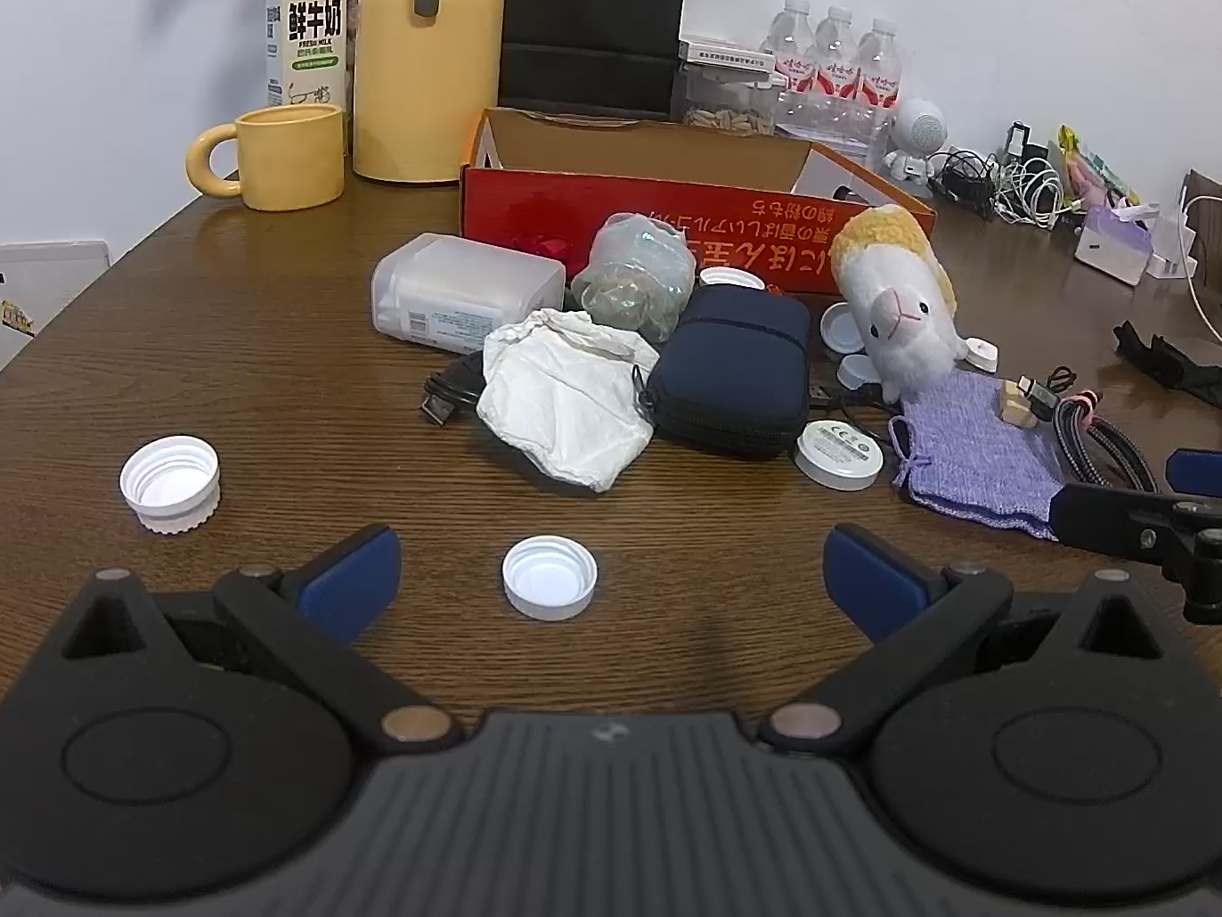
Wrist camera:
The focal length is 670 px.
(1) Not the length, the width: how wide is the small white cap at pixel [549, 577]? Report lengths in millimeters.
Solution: 30mm
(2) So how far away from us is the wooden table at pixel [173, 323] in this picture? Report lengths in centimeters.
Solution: 32.4cm
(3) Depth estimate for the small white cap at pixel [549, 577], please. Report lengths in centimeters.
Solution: 20.2cm
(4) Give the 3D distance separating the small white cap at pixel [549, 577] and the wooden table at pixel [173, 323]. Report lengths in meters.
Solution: 0.280m
